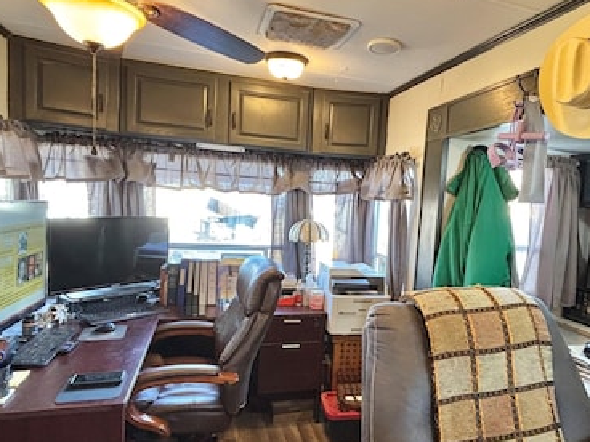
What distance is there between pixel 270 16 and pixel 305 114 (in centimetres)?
111

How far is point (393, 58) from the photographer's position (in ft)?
7.63

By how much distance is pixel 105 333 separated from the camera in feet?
7.06

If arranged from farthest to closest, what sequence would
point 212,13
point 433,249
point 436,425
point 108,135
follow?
1. point 108,135
2. point 433,249
3. point 212,13
4. point 436,425

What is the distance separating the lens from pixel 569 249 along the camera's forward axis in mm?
2517

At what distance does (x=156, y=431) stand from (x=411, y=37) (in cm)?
212

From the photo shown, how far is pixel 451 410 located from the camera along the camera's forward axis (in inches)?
50.7

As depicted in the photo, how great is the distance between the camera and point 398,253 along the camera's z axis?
2841 mm

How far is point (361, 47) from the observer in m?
2.20

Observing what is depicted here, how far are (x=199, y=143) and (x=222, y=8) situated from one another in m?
1.16

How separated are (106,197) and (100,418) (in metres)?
1.77

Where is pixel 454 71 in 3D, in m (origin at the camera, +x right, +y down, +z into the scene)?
(0.90, -0.83, 2.26)

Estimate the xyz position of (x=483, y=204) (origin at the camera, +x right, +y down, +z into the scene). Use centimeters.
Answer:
(101, -9, 211)

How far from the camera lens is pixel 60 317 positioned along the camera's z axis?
7.43 ft

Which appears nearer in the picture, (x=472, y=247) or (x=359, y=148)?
(x=472, y=247)

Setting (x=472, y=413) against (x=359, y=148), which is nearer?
(x=472, y=413)

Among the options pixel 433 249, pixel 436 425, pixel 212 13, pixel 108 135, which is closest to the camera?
pixel 436 425

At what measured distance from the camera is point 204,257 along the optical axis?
2895mm

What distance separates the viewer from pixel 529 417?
4.40 feet

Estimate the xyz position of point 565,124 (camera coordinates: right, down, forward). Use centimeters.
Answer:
(99, -35, 143)

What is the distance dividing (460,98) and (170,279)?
2101 mm

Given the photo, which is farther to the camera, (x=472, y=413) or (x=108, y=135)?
(x=108, y=135)

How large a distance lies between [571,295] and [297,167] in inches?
82.4
